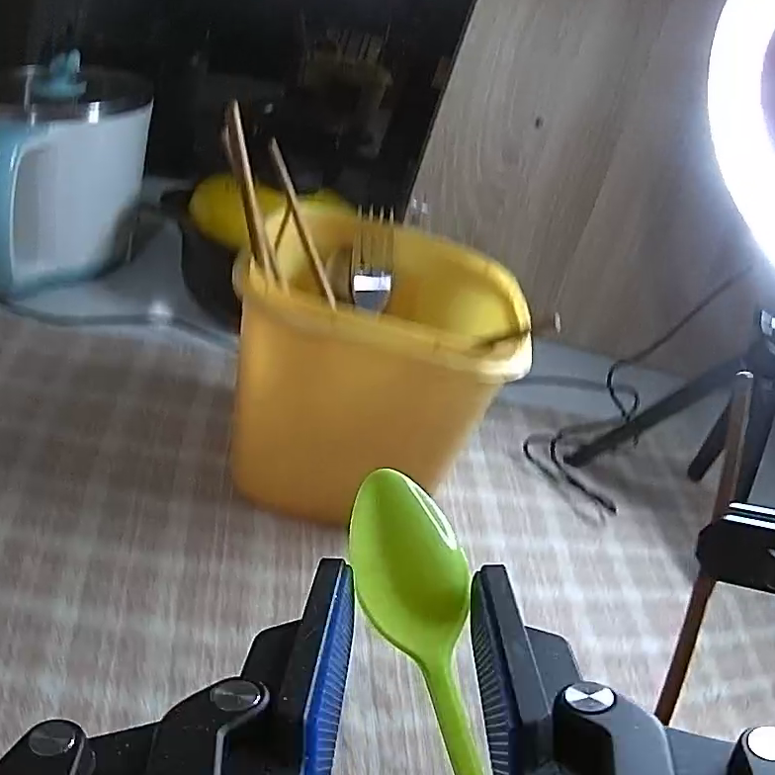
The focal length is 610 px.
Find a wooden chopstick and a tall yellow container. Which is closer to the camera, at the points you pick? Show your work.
Wooden chopstick: pixel (704, 585), depth ≈ 16.0 cm
Tall yellow container: pixel (342, 393), depth ≈ 27.5 cm
Depths: 16.0 < 27.5
Answer: wooden chopstick
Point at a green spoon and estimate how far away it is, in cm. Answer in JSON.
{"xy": [407, 562], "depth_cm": 12.5}
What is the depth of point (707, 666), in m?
0.346
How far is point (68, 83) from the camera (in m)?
0.370
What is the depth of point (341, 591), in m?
0.111
